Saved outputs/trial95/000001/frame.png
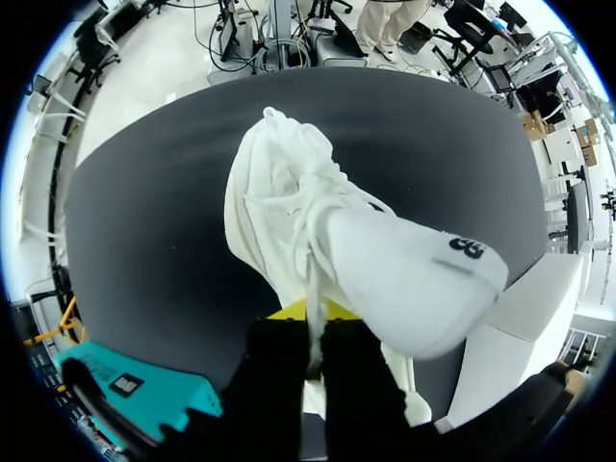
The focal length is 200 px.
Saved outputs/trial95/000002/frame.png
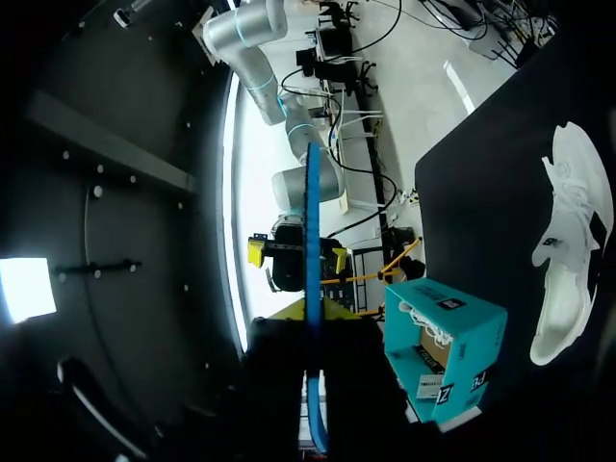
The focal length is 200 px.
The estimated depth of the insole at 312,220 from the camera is ninety-nine millimetres.
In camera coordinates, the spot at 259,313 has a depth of three thousand one hundred fifteen millimetres.
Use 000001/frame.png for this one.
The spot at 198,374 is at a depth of one hundred ninety-nine millimetres.
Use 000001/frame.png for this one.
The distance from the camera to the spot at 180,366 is one hundred ninety-seven millimetres.
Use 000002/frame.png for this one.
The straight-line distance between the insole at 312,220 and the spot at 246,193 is three thousand three hundred twenty-five millimetres.
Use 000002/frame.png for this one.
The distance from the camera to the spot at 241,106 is three thousand two hundred eighty-seven millimetres.
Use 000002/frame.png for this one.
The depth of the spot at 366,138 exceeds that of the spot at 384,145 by five hundred eighty millimetres.
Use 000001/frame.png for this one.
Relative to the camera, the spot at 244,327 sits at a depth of two hundred seven millimetres.
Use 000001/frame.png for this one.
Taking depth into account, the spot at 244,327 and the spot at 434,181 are three hundred millimetres apart.
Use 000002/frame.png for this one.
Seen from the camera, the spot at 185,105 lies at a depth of two thousand eight hundred thirty-six millimetres.
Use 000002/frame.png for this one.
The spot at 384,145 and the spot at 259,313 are three thousand three hundred forty-two millimetres apart.
